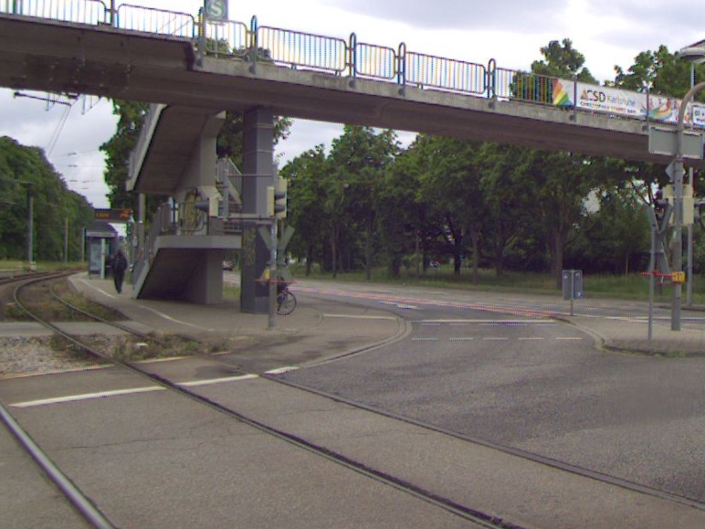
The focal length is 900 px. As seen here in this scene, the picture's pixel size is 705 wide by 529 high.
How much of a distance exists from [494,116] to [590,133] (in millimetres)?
3670

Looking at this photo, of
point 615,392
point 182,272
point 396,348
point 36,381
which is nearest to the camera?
point 615,392

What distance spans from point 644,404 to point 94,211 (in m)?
37.5

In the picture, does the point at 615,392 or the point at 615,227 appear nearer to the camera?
the point at 615,392

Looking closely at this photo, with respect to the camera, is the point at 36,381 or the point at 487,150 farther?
the point at 487,150

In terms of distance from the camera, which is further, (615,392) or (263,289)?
(263,289)

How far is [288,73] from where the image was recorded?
22220mm

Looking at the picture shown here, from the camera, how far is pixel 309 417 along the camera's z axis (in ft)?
27.7

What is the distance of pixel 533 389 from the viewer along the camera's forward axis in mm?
9976

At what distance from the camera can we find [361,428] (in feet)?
26.9

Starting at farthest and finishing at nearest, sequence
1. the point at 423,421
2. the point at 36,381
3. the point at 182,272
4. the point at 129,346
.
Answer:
the point at 182,272, the point at 129,346, the point at 36,381, the point at 423,421

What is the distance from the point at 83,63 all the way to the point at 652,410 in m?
16.5

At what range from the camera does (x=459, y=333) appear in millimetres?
17011

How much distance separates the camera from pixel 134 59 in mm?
20915

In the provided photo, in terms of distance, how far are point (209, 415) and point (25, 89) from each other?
15.9 meters

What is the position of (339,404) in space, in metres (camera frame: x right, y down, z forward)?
(-0.13, 1.42, 9.55)

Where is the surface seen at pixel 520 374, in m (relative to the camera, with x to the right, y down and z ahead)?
(2.14, 1.32, 11.23)

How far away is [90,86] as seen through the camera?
22575 mm

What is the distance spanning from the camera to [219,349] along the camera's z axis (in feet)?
48.2

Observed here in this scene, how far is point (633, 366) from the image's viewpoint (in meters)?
11.8

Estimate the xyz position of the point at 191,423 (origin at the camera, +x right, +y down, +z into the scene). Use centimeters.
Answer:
(-146, 139, 834)

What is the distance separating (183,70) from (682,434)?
16.9 m

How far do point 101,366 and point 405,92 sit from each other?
44.6 feet
